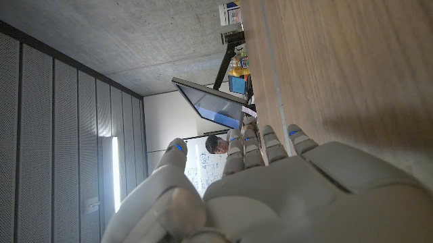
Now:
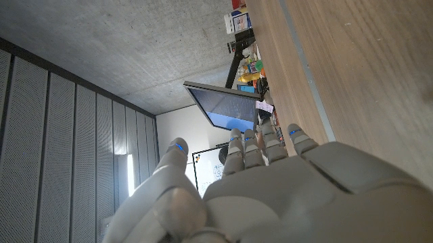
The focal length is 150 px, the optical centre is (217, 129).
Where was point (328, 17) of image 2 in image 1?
[298, 80]
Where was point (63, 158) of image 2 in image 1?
[42, 140]
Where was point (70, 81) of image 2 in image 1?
[46, 55]
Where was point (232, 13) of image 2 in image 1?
[227, 5]
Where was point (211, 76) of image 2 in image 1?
[203, 63]
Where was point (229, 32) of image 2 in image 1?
[223, 24]
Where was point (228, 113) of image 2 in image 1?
[216, 110]
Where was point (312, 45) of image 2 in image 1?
[286, 92]
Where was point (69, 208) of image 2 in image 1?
[50, 189]
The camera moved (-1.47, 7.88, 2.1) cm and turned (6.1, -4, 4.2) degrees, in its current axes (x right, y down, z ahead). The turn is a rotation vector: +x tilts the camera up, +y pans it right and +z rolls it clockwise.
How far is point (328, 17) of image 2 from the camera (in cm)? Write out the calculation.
Match in image 1: (298, 80)
Lens distortion: small, but non-square pixels can throw off triangulation
Estimated depth ≈ 18.6 cm
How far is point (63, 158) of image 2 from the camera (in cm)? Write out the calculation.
Match in image 1: (42, 140)
Lens distortion: small
Without the rotation = (42, 140) rotated by (-6.1, 4, -4.2) degrees = (64, 167)
Shift in y = 167 - 158 = 9 px, too small to triangulate
Estimated depth ≈ 119.5 cm
